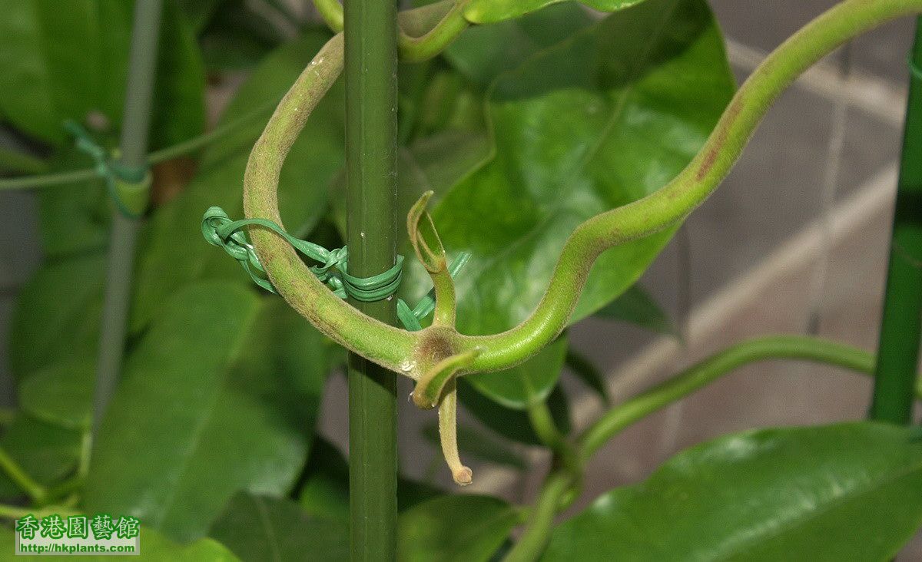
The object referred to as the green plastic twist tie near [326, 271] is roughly 4.6 centimetres long.
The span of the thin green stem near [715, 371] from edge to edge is 0.7 centimetres.
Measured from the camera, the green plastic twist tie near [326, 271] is 27.9 centimetres away.
